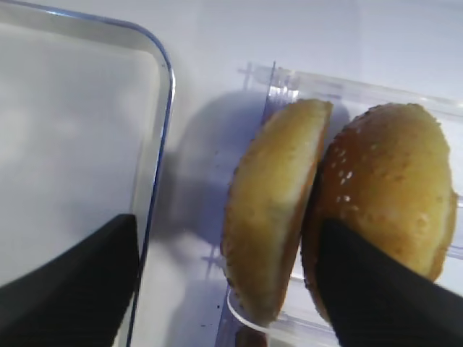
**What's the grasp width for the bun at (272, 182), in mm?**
26 mm

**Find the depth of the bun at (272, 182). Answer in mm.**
115 mm

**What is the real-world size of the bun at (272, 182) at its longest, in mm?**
76 mm

